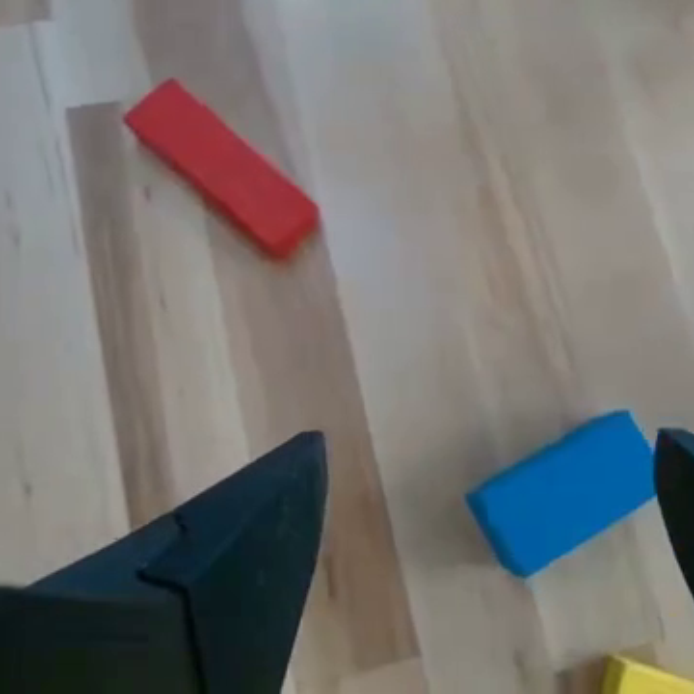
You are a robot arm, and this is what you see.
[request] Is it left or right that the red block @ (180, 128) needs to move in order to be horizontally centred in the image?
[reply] right
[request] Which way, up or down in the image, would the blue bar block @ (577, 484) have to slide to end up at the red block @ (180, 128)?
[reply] up
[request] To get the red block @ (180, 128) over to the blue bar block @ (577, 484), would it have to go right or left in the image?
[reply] right
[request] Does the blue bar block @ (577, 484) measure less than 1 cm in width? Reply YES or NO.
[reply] NO
